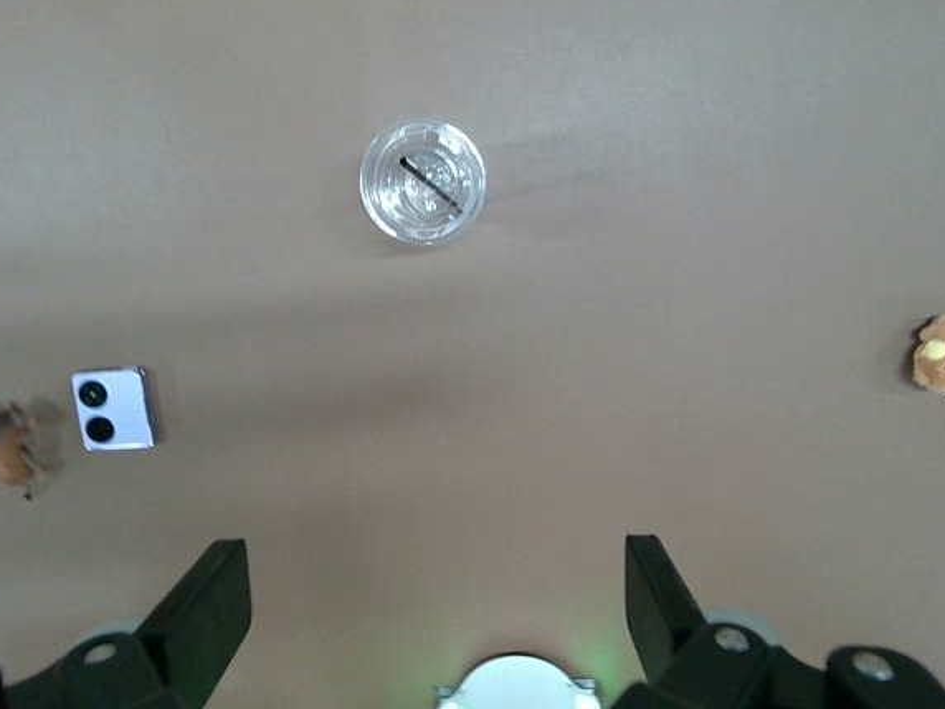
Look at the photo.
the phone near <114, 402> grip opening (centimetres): 8
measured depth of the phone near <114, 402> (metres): 0.67
